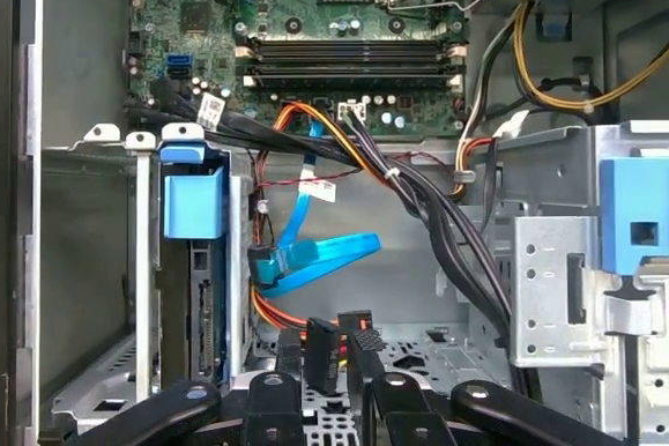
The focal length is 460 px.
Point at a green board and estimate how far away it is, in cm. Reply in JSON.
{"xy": [177, 19], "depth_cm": 33.3}
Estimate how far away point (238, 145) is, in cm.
27.2
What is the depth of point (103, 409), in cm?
19.5
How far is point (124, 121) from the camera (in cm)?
32.0
